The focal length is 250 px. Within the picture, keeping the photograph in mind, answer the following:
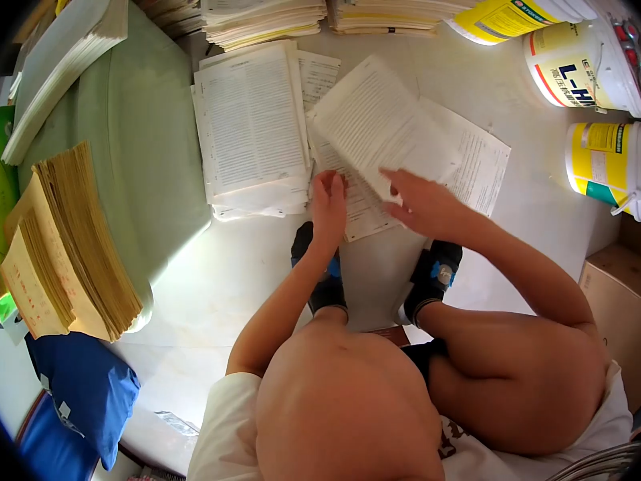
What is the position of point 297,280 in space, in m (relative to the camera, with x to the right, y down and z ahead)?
(-0.037, 0.064, 0.386)

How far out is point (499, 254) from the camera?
270 millimetres

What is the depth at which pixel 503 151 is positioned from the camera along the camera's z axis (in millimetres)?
485

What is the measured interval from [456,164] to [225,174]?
51.7 centimetres

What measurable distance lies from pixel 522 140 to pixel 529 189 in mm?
172

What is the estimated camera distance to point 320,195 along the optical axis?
0.430 meters

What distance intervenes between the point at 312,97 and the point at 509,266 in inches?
18.59

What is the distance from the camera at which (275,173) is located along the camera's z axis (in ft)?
1.580

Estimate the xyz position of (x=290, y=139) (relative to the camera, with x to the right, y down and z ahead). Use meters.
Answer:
(-0.061, -0.201, 0.458)

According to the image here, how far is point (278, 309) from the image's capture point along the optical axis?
360 millimetres

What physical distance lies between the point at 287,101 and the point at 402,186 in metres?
0.291

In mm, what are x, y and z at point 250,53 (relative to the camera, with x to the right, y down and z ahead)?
(-156, -398, 399)

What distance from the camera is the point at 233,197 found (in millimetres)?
500

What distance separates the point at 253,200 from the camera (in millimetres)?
504

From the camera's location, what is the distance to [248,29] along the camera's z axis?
30.1 cm

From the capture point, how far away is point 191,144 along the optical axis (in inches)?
17.43

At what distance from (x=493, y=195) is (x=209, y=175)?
2.282 feet
